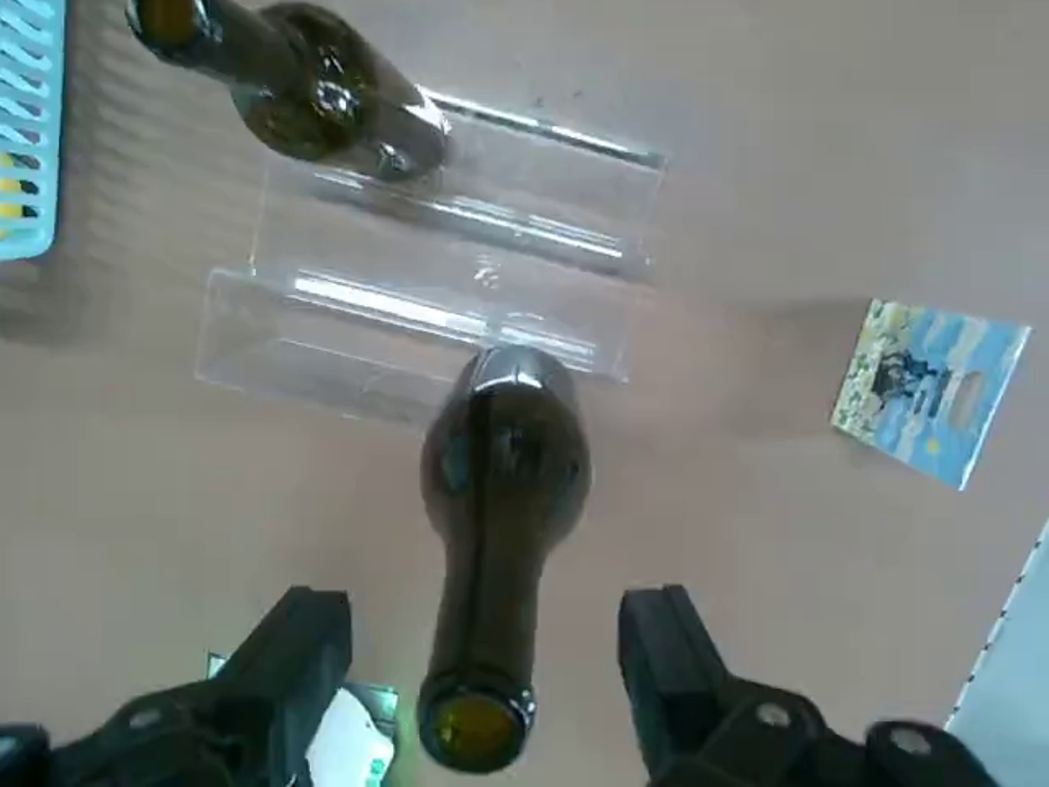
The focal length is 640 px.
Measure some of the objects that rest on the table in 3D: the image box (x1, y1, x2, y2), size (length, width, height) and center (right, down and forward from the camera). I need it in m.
- light blue notebook: [831, 300, 1029, 489], [0.117, 0.034, 0.151], [0.308, -0.010, 0.502] m

